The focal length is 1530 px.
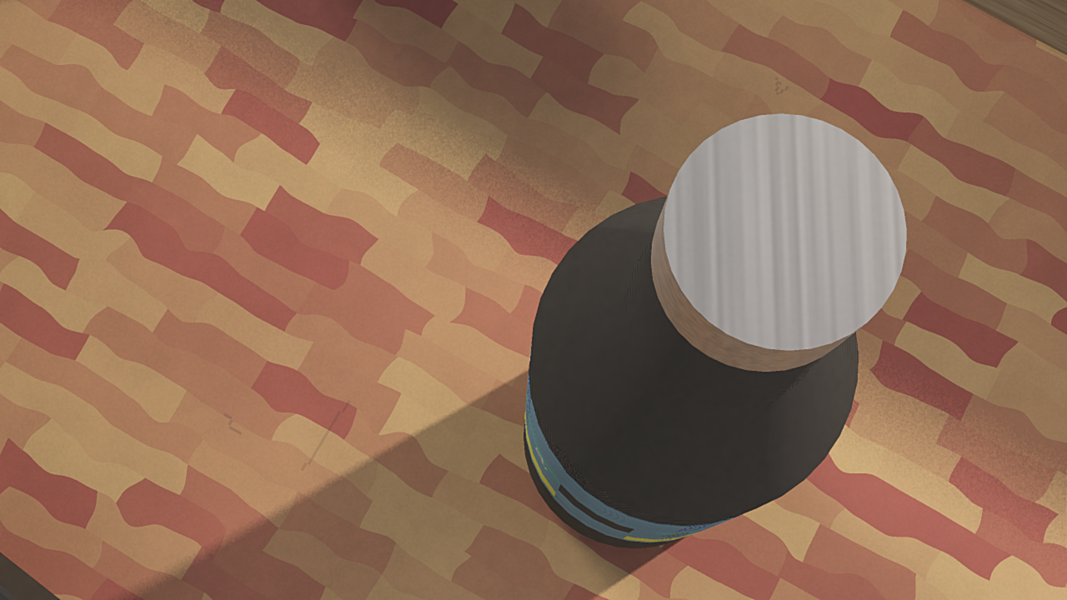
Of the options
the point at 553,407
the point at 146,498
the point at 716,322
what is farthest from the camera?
the point at 146,498

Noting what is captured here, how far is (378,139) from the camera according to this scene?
43.0cm

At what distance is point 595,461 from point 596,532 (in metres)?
0.112

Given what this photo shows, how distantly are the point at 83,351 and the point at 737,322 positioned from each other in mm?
274

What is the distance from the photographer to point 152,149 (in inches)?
16.88

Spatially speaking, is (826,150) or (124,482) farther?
(124,482)

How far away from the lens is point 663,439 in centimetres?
25.0

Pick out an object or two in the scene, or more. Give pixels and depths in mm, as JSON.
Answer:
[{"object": "bottle", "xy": [711, 334], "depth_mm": 191}]

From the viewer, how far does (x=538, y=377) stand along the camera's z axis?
27.6 centimetres

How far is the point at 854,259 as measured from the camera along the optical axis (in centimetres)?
18.8

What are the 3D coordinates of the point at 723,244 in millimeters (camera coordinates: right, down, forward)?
(23, -7, 188)

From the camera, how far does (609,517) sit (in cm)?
32.0

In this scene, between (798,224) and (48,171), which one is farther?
(48,171)

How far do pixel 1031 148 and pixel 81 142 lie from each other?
26.7 cm

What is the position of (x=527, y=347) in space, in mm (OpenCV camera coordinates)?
(-2, 13, 419)

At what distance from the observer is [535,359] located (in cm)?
27.7

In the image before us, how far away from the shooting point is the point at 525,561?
1.338ft

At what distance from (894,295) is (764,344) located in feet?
0.816
